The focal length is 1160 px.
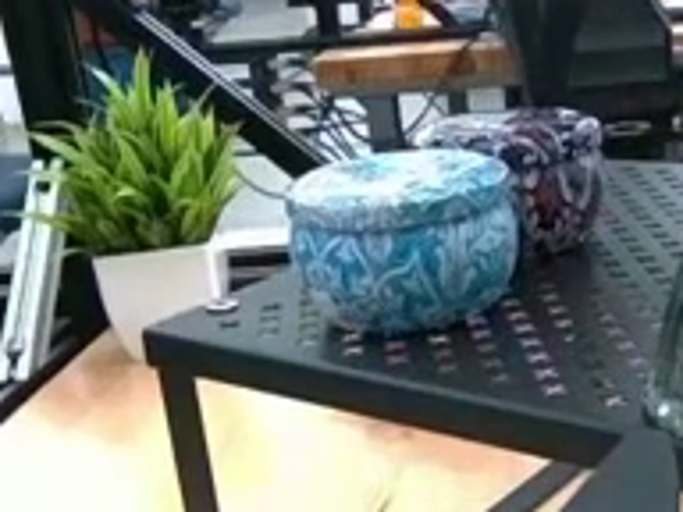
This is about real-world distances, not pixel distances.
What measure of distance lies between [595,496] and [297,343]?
0.753 ft

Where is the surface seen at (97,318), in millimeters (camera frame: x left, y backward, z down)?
(146, -779, 40)

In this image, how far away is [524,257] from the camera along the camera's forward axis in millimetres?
347

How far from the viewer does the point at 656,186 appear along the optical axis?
0.406 m

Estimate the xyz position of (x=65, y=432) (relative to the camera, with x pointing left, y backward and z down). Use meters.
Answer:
(0.138, -0.646, 0.093)

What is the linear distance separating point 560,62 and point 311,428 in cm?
26.5

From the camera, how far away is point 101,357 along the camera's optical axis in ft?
2.455

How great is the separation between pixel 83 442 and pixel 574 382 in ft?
1.349

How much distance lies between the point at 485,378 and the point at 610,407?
0.036m

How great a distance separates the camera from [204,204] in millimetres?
700

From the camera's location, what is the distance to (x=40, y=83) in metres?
0.776

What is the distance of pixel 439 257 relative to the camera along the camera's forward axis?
11.93 inches

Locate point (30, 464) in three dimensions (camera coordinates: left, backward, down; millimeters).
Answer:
(147, -613, 103)

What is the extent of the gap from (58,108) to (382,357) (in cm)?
52.8

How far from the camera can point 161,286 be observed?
27.42 inches

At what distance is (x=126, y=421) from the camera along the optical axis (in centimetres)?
64.7

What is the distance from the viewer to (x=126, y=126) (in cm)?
70.3
